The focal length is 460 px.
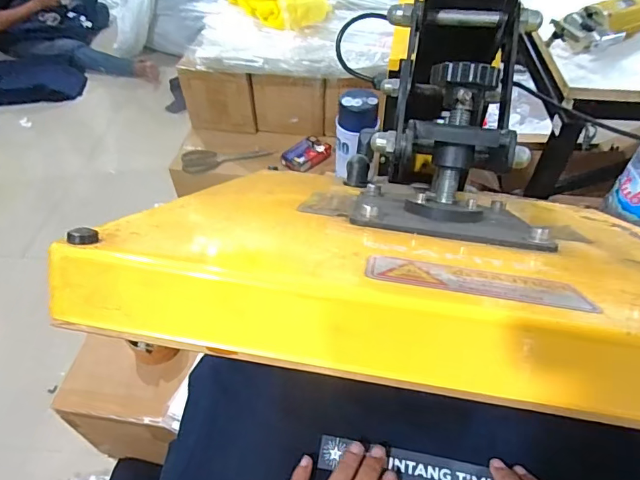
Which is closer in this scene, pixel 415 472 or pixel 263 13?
pixel 415 472

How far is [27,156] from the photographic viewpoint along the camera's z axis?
185.9 centimetres

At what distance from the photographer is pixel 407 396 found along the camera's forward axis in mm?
430

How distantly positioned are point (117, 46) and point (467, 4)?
7.271ft

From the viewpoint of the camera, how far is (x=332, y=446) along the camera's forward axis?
1.328ft

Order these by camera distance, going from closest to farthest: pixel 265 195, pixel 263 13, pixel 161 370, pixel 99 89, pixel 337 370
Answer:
pixel 337 370, pixel 265 195, pixel 161 370, pixel 263 13, pixel 99 89

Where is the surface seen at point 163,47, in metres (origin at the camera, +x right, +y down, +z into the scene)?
(-0.752, -0.923, 2.189)

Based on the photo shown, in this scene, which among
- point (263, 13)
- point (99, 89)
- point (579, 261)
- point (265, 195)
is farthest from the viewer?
point (99, 89)

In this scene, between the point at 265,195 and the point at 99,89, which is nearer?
the point at 265,195

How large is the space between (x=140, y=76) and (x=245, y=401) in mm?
2060

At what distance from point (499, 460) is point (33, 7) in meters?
2.627

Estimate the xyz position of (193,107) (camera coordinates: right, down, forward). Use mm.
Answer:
(-261, -274, 947)

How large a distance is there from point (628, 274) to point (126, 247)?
266 millimetres

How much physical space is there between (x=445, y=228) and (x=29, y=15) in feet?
8.305

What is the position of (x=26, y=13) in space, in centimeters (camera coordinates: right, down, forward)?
(-136.1, -105.3, 211.9)

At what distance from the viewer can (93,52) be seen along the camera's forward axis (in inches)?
86.55

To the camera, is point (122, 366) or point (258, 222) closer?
point (258, 222)

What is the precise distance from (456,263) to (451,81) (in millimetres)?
149

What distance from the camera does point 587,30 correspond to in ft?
2.277

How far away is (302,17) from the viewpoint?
875mm

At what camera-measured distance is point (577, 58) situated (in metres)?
0.716

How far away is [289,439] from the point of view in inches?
16.76

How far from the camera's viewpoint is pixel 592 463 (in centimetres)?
39.4
